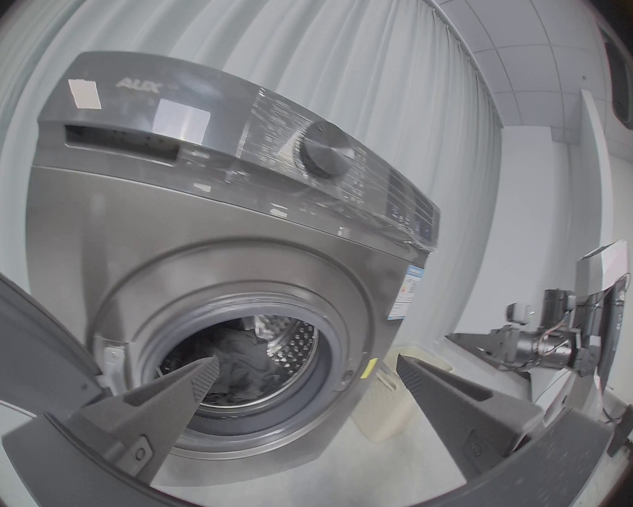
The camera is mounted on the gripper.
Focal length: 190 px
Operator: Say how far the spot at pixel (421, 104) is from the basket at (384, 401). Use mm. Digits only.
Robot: 1404
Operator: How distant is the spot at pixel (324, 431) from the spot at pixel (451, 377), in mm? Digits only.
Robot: 507
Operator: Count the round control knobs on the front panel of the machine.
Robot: There is one round control knob.
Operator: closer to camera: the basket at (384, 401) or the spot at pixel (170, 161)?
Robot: spot at pixel (170, 161)
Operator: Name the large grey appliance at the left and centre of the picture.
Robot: A washing machine
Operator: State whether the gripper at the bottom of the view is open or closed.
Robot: Open
